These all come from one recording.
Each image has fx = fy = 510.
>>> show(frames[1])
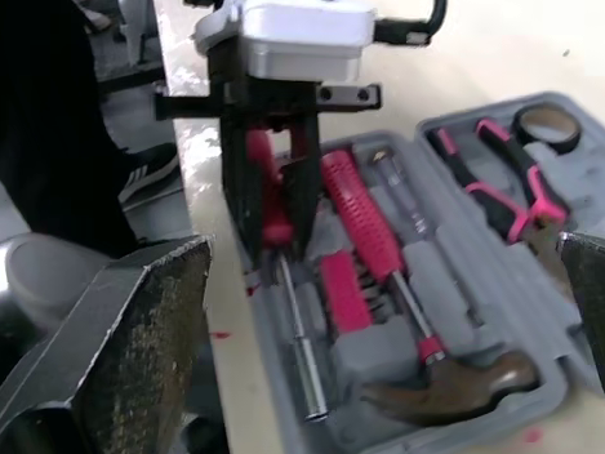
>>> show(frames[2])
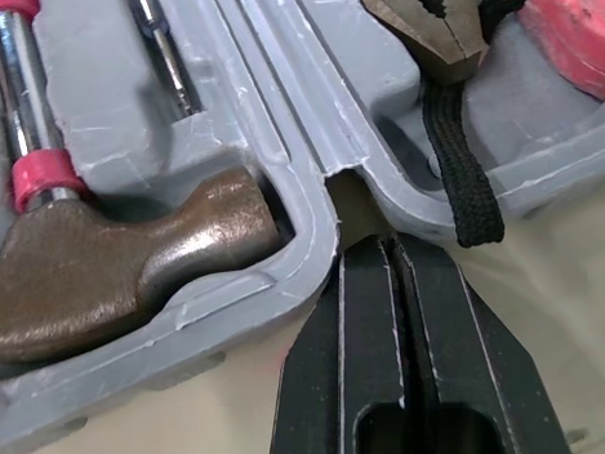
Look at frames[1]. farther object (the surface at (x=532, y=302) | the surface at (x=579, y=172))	the surface at (x=579, y=172)
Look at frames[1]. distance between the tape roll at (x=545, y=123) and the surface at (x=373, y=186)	13.2 cm
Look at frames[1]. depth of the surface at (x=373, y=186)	30.4 cm
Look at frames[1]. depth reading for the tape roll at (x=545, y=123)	32.9 cm
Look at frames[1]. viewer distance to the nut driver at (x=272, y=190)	26.1 cm
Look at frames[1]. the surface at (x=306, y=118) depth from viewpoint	24.0 cm
